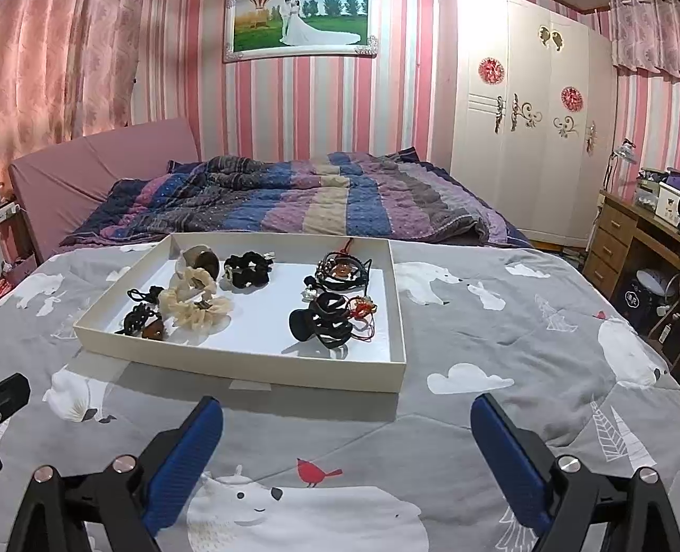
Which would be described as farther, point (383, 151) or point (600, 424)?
point (383, 151)

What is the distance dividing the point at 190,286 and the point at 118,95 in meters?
2.22

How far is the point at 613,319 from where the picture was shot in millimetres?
333

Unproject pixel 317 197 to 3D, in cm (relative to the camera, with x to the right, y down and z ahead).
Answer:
(-10.7, -37.0, 148.8)

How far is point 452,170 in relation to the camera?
2248 millimetres

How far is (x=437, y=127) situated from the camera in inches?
98.63

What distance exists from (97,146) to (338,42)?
6.704 ft

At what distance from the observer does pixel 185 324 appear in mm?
302

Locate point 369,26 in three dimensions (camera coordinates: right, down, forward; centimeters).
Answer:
(23.8, -216.1, 218.5)

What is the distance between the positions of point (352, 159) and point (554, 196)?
1.72 meters

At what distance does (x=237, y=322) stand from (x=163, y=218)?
1.20 metres

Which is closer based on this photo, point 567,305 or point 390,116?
point 567,305

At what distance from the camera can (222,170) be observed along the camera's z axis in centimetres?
180.8

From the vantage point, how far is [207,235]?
0.44 meters

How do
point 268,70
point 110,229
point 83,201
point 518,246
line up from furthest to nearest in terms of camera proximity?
point 268,70, point 83,201, point 110,229, point 518,246

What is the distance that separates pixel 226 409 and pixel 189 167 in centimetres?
226.2

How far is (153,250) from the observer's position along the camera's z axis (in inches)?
15.82

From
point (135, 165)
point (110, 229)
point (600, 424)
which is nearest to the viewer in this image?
point (600, 424)

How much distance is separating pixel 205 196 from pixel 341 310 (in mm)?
1569

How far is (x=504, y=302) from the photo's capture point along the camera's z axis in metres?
0.36

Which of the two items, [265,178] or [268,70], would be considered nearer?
[265,178]

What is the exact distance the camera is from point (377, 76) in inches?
95.94

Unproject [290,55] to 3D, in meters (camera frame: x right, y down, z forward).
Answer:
(-0.430, -1.936, 2.336)
